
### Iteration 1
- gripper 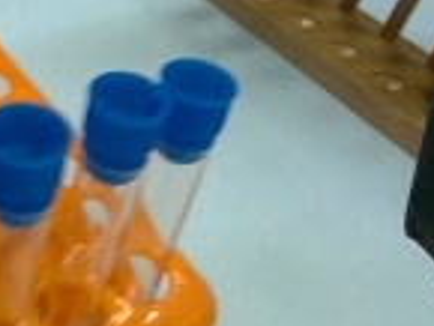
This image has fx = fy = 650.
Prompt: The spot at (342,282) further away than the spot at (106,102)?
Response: yep

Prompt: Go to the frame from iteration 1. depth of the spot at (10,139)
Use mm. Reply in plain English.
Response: I'd say 111 mm.


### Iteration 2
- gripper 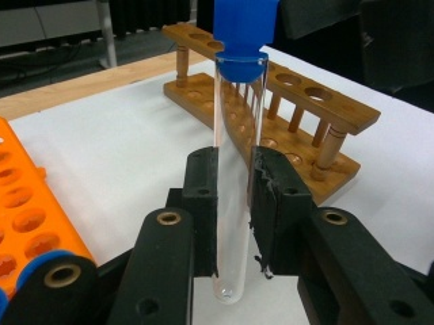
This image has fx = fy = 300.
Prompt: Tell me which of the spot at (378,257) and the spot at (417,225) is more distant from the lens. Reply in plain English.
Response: Looks like the spot at (417,225).


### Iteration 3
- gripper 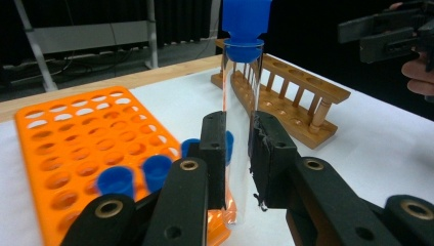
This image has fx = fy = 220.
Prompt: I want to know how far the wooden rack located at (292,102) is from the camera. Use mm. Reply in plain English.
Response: It's 394 mm away.

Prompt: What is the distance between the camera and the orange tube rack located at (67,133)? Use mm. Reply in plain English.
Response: It's about 224 mm away.

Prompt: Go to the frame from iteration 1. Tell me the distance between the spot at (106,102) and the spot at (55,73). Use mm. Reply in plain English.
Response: Looks like 198 mm.


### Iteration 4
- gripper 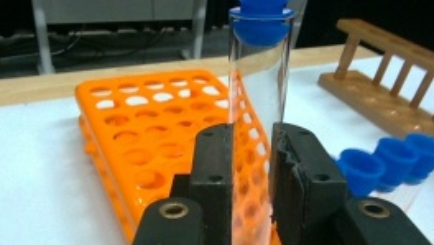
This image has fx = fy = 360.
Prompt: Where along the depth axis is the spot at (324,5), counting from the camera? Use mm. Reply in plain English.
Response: Its depth is about 1483 mm.

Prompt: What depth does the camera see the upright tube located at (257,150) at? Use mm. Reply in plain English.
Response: The camera is 84 mm from the upright tube located at (257,150).

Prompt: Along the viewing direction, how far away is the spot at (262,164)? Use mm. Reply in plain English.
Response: 85 mm from the camera.


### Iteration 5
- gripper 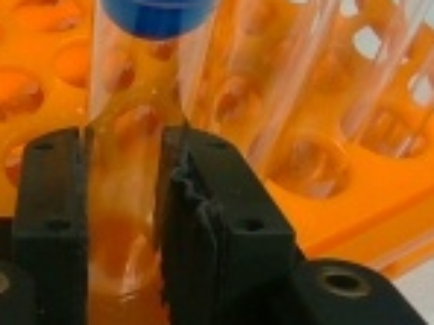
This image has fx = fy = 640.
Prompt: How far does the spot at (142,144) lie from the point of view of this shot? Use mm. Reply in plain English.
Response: Its depth is about 82 mm.

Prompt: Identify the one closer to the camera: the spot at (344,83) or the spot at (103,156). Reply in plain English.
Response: I'd say the spot at (103,156).

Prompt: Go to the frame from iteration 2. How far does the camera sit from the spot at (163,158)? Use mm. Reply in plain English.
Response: 292 mm.

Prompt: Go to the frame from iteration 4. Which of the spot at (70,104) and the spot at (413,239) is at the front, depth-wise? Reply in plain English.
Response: Looks like the spot at (413,239).

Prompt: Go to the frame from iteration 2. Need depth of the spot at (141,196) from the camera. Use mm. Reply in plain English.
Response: 252 mm or so.

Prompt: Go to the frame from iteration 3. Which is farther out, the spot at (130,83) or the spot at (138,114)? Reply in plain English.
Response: My answer is the spot at (130,83).

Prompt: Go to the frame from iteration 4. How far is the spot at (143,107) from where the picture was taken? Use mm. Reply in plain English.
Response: Its depth is about 274 mm.

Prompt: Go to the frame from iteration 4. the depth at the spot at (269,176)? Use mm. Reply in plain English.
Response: About 87 mm from the camera.

